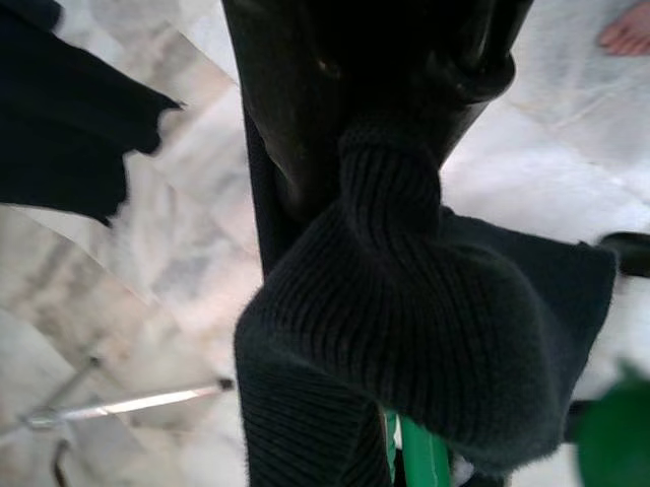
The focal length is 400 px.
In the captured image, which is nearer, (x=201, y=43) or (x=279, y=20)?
(x=279, y=20)

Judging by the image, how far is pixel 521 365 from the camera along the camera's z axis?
65mm

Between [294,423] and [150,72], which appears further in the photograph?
[150,72]

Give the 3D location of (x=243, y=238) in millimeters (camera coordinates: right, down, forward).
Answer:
(-185, -28, 917)

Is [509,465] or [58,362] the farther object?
[58,362]

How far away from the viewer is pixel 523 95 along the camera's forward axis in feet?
2.35

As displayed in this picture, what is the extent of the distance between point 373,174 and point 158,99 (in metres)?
0.88

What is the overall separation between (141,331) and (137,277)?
0.14 m

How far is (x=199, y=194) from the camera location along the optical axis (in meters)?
0.96

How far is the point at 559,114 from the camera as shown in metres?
0.69

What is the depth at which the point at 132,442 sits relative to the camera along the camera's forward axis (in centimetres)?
99.4

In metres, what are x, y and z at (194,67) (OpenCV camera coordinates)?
(-0.318, -0.448, 0.976)

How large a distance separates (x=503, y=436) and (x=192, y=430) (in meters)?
1.02

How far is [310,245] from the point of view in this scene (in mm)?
63

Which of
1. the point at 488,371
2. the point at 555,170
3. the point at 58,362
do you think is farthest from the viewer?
the point at 58,362

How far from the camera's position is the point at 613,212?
2.182 ft

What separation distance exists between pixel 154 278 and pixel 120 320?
6.20 inches

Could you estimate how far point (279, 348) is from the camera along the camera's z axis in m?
0.06

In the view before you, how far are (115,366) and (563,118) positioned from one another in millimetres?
1145

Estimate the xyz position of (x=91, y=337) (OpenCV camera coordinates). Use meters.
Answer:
(-0.623, 0.231, 1.072)

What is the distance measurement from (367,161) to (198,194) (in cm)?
96.0

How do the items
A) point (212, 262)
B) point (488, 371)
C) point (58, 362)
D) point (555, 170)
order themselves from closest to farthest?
point (488, 371)
point (555, 170)
point (212, 262)
point (58, 362)

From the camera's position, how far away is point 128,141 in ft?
2.70
